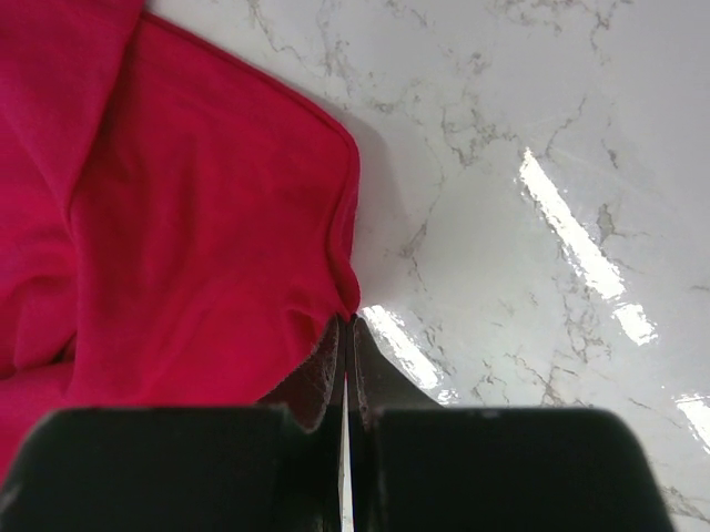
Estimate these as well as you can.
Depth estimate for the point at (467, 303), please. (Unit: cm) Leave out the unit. 17.0
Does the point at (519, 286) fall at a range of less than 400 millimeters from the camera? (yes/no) Yes.
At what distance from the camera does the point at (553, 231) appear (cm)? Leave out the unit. 15.3
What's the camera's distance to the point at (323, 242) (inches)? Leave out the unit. 6.6
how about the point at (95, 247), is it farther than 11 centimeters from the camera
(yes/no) Yes.
